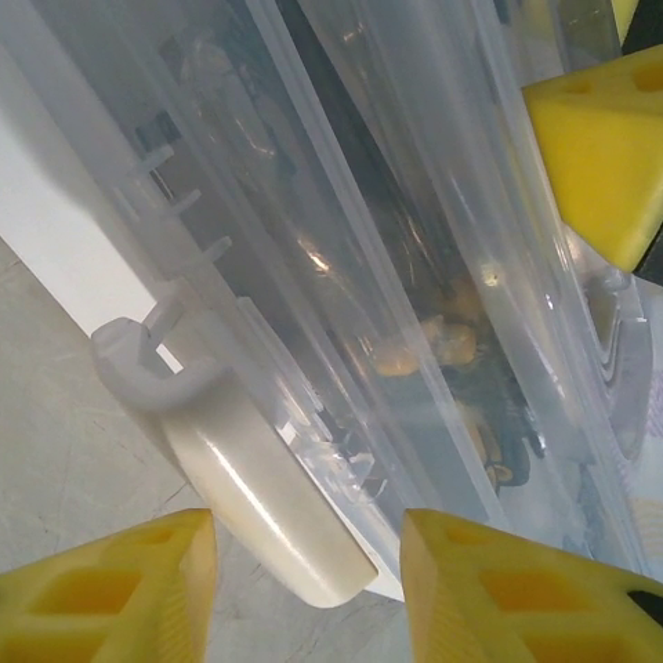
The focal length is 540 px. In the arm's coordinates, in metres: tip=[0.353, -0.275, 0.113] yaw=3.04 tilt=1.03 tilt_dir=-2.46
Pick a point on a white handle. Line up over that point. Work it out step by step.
White handle: pixel (257, 484)
Where the gripper would land: (308, 538)
Error right in the image ~ -0.012 m
Error up in the image ~ 0.010 m
Image right, in the arm's axes = (cos(yaw), sin(yaw)) = (cos(3.04), sin(3.04)) = (-0.995, 0.101)
Image up, in the arm's axes = (-sin(yaw), cos(yaw)) = (-0.101, -0.995)
Move = error right * image right + error up * image up = -0.012 * (-0.995, 0.101) + 0.010 * (-0.101, -0.995) = (0.011, -0.011) m
New position = tip + move = (0.353, -0.275) + (0.011, -0.011) = (0.364, -0.286) m
Distance to move = sqrt(0.011**2 + (-0.011)**2) = 0.016 m
Lined up before the move (within 0.02 m)? 0.016 < 0.02, so yes
